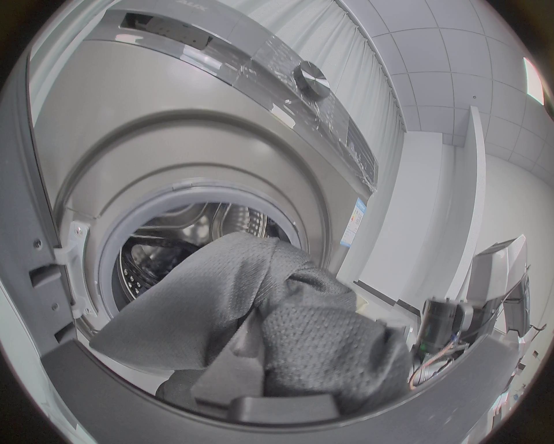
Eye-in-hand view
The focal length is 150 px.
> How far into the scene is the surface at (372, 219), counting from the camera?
approximately 1.74 meters
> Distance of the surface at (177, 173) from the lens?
approximately 0.13 meters
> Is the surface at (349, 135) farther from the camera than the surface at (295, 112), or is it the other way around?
the surface at (349, 135)
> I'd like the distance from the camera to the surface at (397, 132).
approximately 1.72 meters
